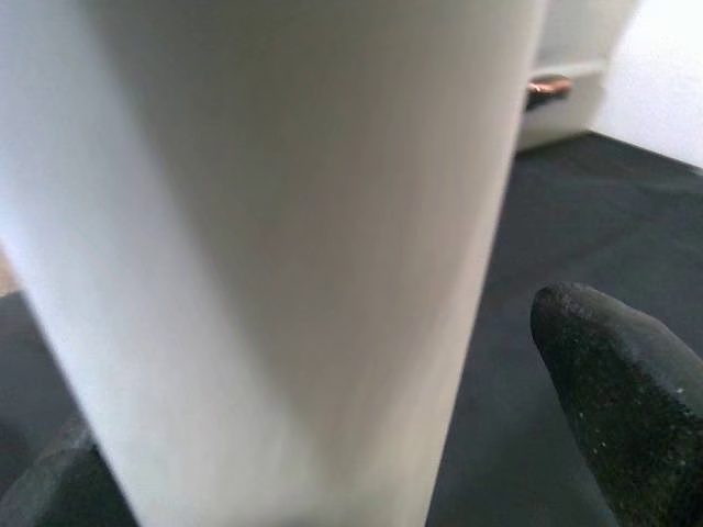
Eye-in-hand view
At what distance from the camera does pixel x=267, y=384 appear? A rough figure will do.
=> 0.07 m
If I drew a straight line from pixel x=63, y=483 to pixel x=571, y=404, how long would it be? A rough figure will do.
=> 0.08 m
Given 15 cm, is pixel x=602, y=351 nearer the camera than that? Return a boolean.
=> true
